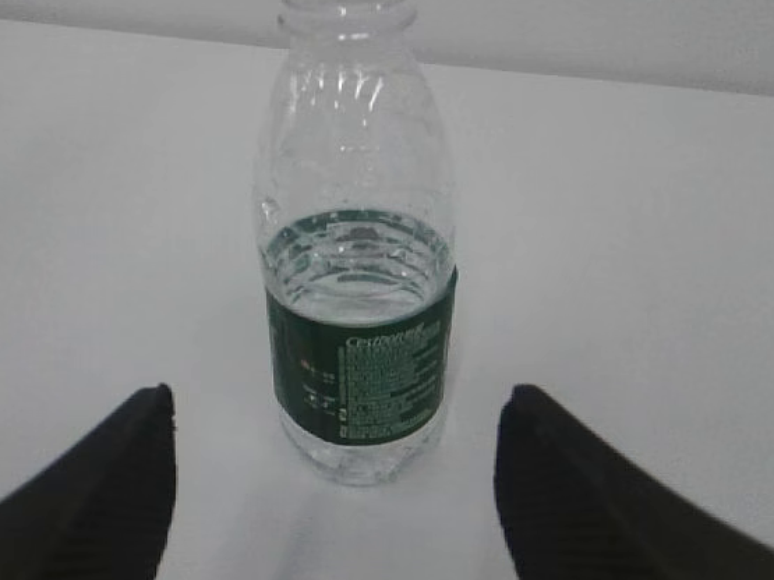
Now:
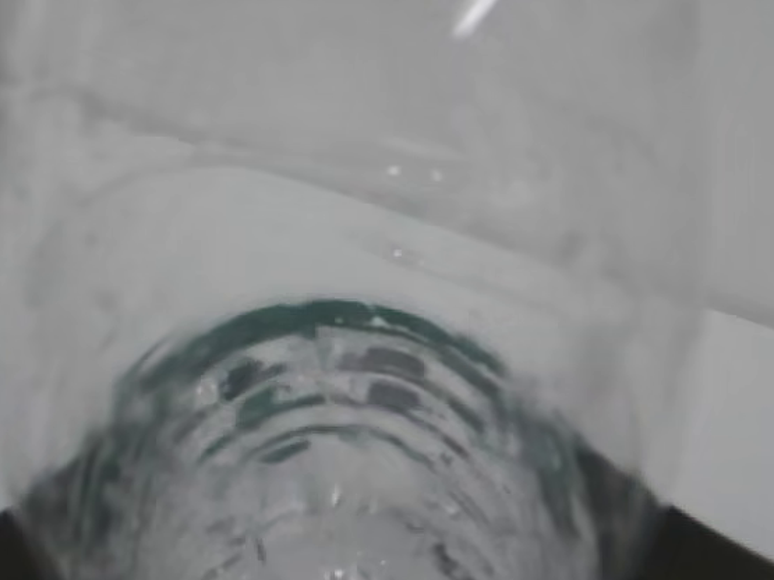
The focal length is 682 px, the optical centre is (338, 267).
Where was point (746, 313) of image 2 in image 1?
[701, 85]
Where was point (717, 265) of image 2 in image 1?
[668, 45]
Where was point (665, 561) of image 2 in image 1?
on the gripper
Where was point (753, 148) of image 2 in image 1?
out of view
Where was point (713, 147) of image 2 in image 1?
out of view
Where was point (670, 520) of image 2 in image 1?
on the gripper
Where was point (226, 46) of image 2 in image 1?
out of view
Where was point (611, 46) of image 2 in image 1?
out of view
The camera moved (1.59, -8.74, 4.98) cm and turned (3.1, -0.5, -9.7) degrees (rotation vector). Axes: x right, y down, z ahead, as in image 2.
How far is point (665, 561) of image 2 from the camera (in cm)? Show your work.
In image 1: it moves with the camera, so can't triangulate
Depth ~ 6.8 cm
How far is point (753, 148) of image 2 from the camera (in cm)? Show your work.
In image 1: out of view, so can't triangulate
Depth ~ 40.0 cm
